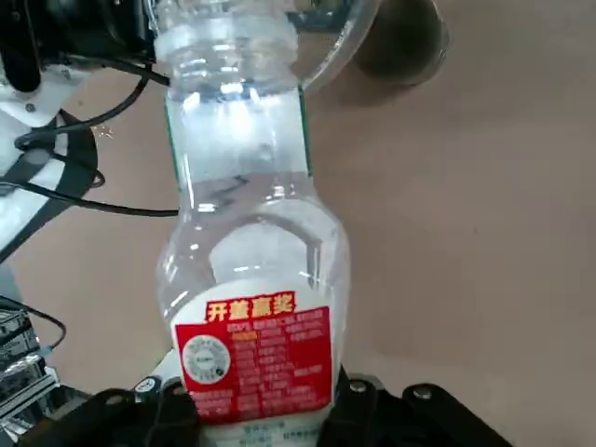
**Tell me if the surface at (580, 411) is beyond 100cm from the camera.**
No.

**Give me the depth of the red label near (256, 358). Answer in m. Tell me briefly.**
The z-distance from the camera to the red label near (256, 358) is 0.093m.

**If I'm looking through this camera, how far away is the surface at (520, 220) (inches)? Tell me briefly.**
The distance between the lens and the surface at (520, 220) is 17.9in.

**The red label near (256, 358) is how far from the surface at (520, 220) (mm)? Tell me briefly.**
Measured in 3D, the distance from the surface at (520, 220) to the red label near (256, 358) is 467mm.

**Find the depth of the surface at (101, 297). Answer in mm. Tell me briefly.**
The z-distance from the camera to the surface at (101, 297) is 893mm.

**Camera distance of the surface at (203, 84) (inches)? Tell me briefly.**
Seen from the camera, the surface at (203, 84) lies at a depth of 3.9in.

